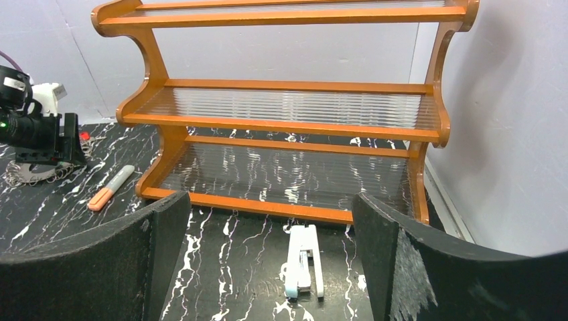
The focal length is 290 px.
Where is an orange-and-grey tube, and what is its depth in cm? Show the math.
Pixel: (99, 200)
Endpoints: (91, 209), (129, 165)
Apparent span = √((129 - 91)² + (209 - 165)²) = 58 px
Physical span ≈ 11.4 cm
Distance = focal length · physical span / apparent span = 290 · 11.4 / 58 = 57.0 cm
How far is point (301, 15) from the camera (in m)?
0.340
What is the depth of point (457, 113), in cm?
48.0
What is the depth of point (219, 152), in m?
0.637
